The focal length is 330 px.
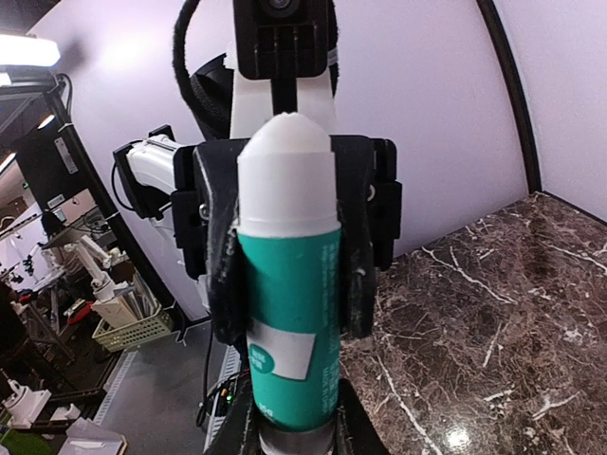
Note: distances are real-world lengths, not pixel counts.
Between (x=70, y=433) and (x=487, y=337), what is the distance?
868 millimetres

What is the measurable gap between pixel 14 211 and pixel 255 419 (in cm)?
480.8

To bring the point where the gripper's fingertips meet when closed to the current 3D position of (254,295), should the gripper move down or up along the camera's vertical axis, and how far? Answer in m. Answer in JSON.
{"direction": "up", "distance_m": 0.038}

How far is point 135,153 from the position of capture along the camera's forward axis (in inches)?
15.27

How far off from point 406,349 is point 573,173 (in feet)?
1.770

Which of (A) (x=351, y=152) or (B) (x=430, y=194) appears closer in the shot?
(A) (x=351, y=152)

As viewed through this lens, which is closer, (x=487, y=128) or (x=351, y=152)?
(x=351, y=152)

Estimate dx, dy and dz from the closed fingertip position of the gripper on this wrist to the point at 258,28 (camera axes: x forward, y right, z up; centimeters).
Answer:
(1.3, -1.4, 12.7)

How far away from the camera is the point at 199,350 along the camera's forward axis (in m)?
0.707

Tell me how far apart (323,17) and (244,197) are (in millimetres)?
87

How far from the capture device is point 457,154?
67.6 centimetres

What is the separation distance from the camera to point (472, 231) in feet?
2.141

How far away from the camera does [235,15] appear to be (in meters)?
0.103

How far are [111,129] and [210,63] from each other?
1.966ft

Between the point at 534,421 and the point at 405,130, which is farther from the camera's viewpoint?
the point at 405,130

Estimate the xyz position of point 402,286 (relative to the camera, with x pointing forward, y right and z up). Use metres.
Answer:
(0.614, 0.214, -0.116)

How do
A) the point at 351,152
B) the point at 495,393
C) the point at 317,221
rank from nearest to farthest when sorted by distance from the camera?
the point at 317,221
the point at 351,152
the point at 495,393

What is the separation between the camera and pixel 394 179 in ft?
0.471

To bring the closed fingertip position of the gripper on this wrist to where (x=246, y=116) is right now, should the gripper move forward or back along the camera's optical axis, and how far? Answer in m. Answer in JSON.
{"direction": "forward", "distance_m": 0.047}

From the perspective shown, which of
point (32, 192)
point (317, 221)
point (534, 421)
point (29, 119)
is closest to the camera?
point (317, 221)

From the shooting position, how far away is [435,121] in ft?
2.130

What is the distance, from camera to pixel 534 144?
636 millimetres

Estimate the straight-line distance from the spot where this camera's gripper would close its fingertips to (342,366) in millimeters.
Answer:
450

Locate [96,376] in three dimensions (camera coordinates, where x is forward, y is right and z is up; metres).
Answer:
(2.207, -1.680, -1.261)

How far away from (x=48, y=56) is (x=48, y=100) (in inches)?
4.99

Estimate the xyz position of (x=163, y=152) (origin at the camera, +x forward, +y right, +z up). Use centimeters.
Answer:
(36.4, -15.8, 9.1)

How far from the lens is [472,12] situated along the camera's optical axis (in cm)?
55.1
